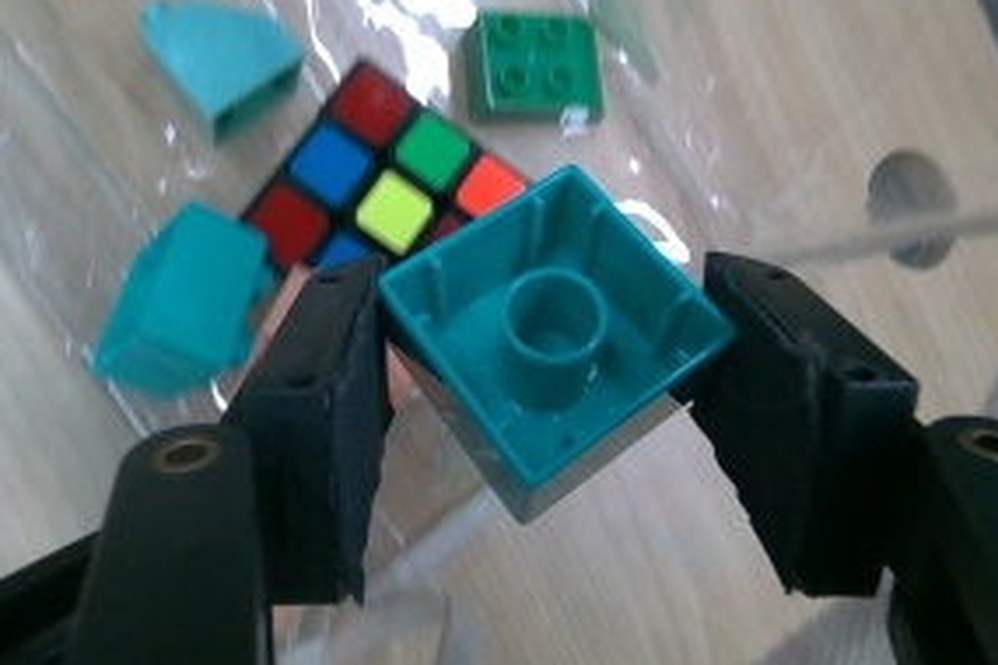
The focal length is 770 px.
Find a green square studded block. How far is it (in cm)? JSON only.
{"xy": [530, 61], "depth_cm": 24.1}
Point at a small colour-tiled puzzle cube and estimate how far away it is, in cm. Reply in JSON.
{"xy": [383, 183], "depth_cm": 18.2}
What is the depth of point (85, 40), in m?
0.22
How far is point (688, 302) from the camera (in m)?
0.09
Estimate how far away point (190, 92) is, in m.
0.20
